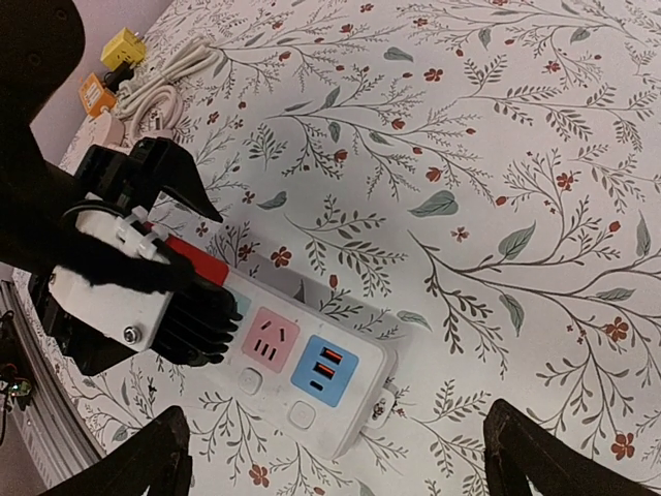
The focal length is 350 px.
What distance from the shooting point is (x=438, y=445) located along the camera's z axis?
18.6 cm

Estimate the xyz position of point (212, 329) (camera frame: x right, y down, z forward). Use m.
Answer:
(-0.044, 0.030, 0.121)

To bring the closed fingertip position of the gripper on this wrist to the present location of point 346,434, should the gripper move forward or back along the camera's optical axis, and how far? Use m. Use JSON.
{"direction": "forward", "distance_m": 0.088}

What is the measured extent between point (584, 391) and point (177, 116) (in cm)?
47.4

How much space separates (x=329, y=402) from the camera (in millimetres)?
190

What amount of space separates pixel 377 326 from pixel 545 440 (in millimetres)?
162

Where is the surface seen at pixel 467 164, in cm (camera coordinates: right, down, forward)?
(9.7, -5.8, 23.6)

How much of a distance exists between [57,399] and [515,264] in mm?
525

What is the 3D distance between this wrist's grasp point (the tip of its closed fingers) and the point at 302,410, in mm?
112

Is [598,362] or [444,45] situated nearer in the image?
[598,362]

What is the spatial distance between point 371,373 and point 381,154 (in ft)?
0.530

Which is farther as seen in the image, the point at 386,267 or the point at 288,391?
the point at 386,267

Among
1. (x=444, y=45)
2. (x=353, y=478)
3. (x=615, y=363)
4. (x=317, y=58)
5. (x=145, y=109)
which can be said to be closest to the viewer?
(x=615, y=363)

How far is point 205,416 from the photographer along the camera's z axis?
0.249m

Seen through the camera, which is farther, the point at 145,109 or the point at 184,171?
the point at 145,109

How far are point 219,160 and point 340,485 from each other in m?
0.300

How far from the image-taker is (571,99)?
0.219 meters

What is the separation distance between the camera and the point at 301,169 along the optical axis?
0.287 metres

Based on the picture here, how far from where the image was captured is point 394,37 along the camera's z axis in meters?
0.301

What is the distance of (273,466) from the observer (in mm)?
218

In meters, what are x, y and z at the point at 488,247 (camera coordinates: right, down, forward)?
(0.101, 0.001, 0.214)

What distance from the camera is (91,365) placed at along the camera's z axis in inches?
6.15

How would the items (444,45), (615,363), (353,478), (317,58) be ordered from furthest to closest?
(317,58), (444,45), (353,478), (615,363)

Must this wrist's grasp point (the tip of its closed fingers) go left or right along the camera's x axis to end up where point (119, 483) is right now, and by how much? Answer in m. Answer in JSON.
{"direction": "left", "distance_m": 0.047}

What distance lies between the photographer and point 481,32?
0.878 ft

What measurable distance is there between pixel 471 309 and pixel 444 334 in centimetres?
2.3

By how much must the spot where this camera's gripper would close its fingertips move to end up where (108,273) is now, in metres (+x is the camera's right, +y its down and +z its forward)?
(-0.086, -0.042, 0.023)
